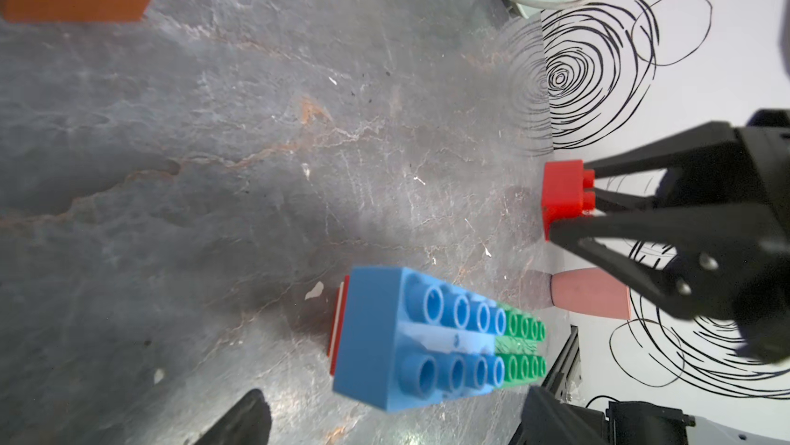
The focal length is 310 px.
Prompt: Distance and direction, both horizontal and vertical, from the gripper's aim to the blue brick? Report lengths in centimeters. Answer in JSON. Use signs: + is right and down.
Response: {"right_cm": 0.7, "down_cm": -2.7}

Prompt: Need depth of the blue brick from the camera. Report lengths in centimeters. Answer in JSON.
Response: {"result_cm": 8.2}

